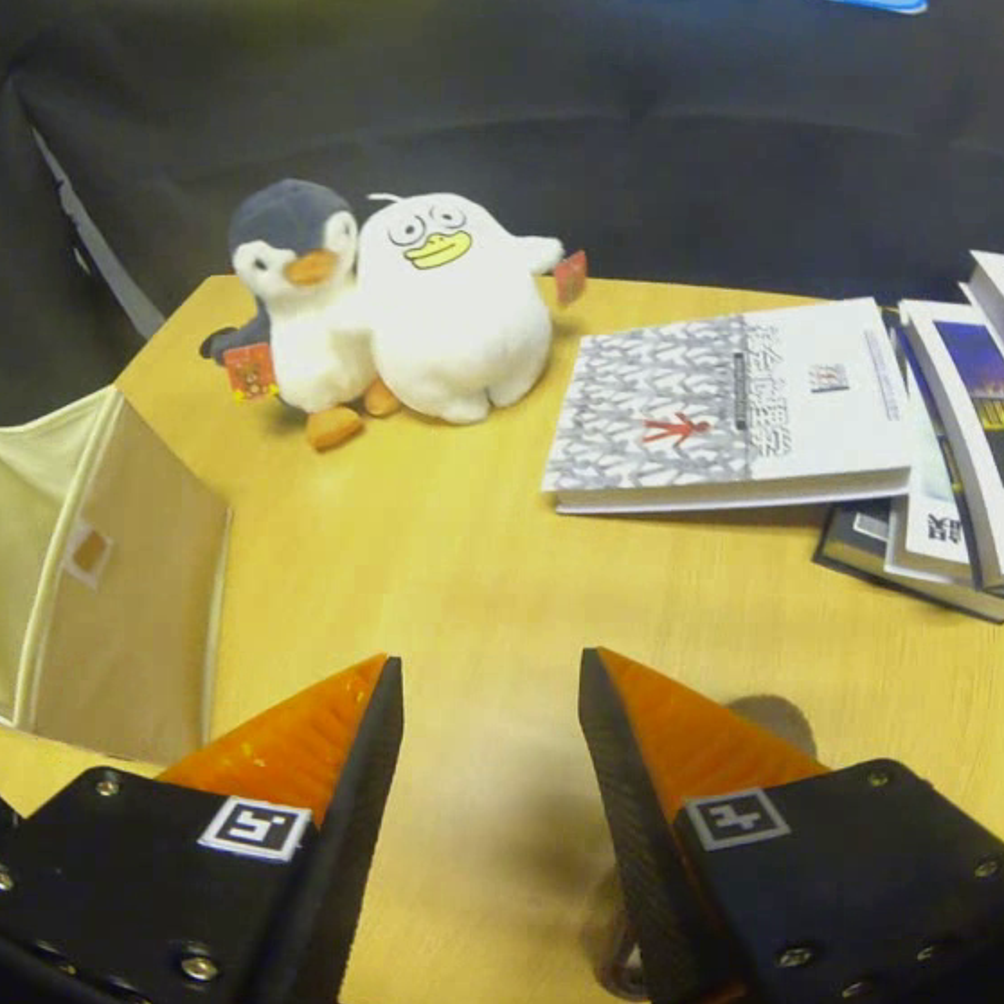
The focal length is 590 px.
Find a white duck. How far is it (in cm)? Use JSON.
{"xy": [452, 308], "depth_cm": 41.9}
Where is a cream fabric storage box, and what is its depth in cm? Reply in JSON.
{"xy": [65, 578], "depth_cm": 26.2}
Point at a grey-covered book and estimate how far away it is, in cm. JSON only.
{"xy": [731, 407], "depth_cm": 36.5}
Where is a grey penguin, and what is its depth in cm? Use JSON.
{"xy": [301, 299], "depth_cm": 42.8}
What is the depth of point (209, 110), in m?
0.63
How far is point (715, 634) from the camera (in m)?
0.33
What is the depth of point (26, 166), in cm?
69.2
